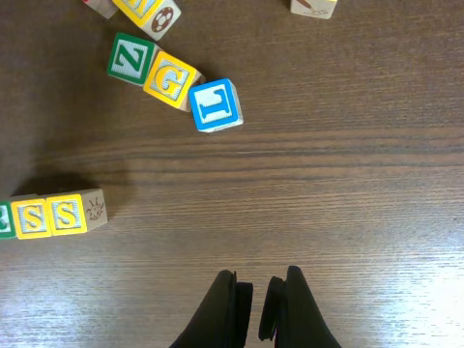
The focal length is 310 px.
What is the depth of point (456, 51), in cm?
22.2
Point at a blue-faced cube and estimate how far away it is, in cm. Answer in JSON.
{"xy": [215, 101], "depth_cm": 21.7}
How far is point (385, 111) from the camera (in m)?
0.232
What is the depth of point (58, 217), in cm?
24.0
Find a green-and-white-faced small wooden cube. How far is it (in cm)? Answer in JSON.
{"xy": [135, 51], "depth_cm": 22.0}
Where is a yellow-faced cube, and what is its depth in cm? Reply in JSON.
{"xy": [30, 214], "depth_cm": 24.3}
